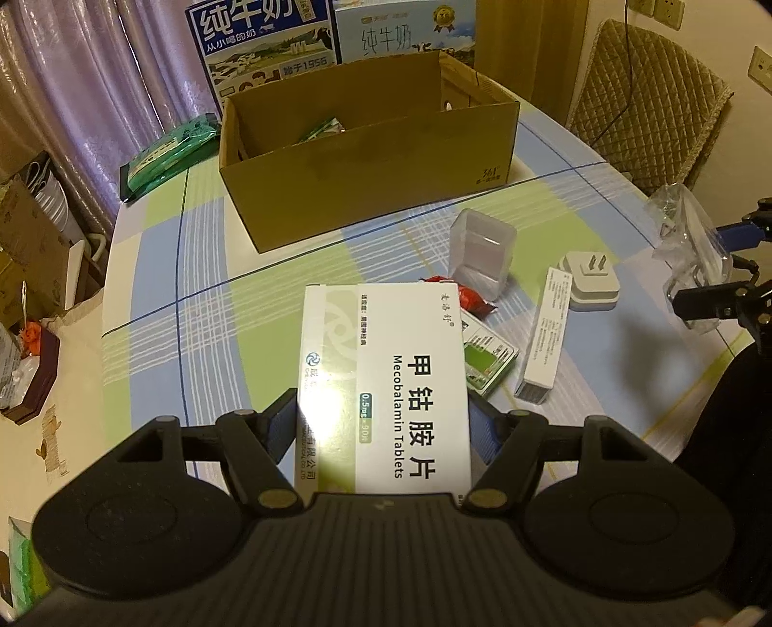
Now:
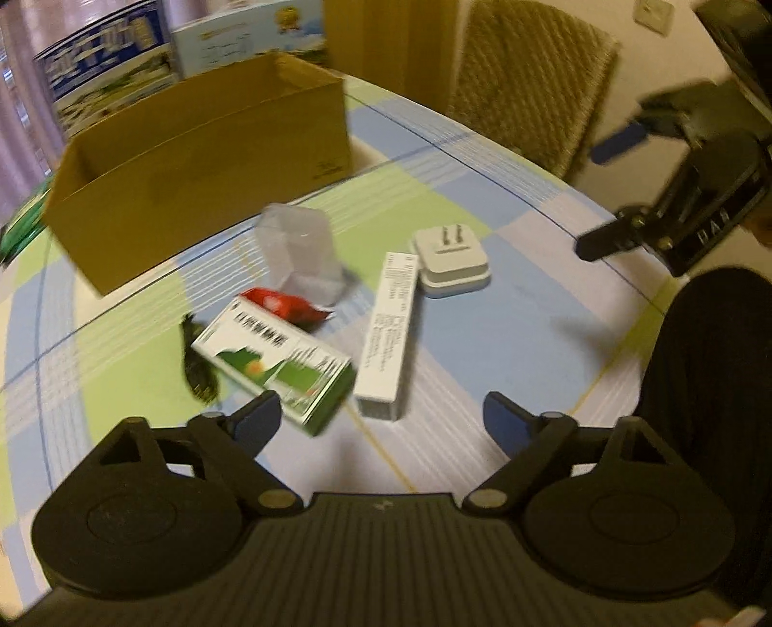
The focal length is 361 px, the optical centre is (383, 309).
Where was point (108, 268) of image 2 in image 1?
[271, 228]
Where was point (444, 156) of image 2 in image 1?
[582, 182]
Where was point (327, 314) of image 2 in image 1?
[492, 308]
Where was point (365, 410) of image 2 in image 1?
[522, 392]
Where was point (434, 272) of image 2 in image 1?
[581, 290]
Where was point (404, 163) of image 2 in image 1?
[549, 182]
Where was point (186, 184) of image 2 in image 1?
[371, 168]
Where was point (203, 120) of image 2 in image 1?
[363, 102]
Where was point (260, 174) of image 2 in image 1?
[435, 171]
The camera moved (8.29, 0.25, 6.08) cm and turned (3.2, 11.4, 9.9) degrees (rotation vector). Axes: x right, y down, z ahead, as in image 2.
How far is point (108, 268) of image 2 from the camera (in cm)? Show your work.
In image 1: (271, 228)
Lens distortion: too large to triangulate
Depth ≈ 29.9 cm
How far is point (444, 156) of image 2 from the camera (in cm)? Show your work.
In image 1: (582, 182)
Lens distortion: too large to triangulate
Depth ≈ 44.6 cm
